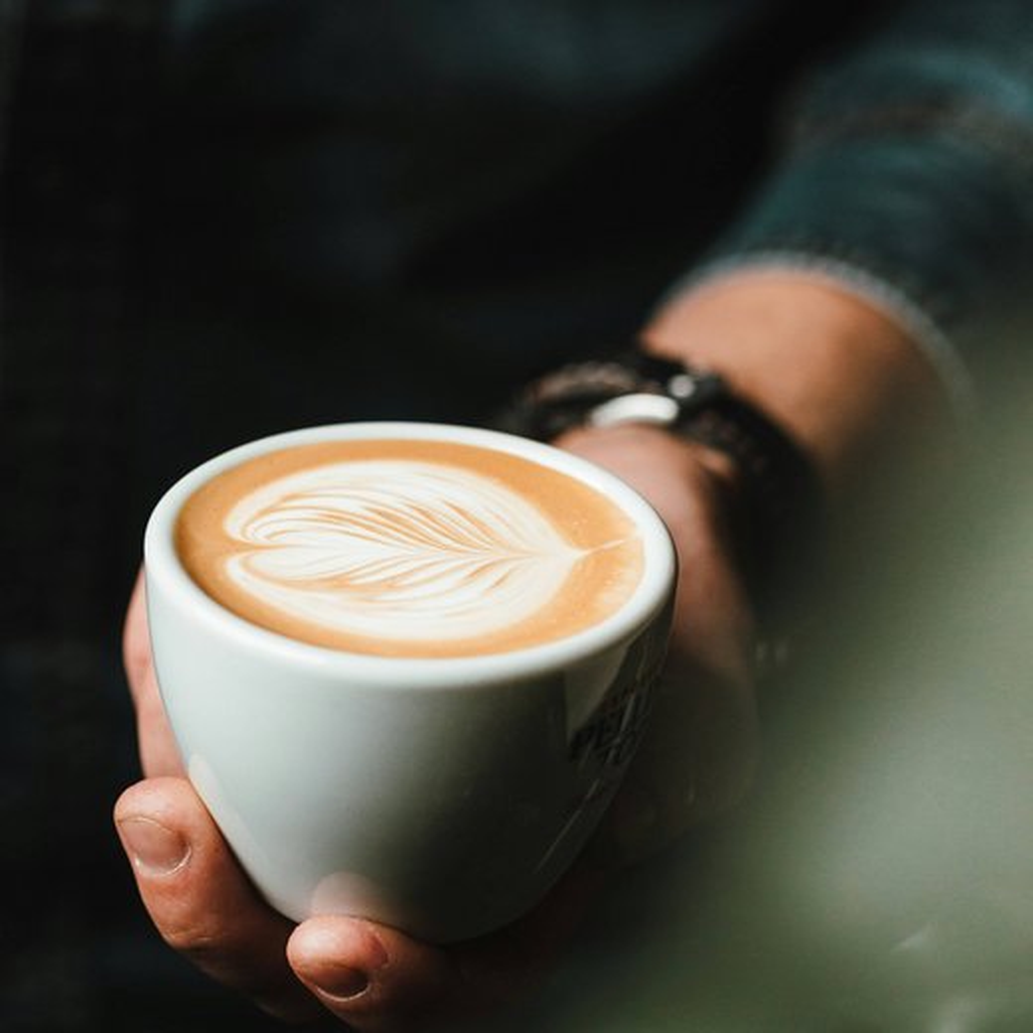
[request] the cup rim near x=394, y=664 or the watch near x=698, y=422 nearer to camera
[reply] The cup rim
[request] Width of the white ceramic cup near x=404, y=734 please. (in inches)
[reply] Roughly 3.4 inches
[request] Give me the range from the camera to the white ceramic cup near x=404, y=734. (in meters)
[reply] Roughly 0.340 meters
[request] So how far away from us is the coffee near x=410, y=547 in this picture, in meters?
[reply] Roughly 0.377 meters
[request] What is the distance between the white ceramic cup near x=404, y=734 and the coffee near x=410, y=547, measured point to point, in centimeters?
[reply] Roughly 4.8 centimeters
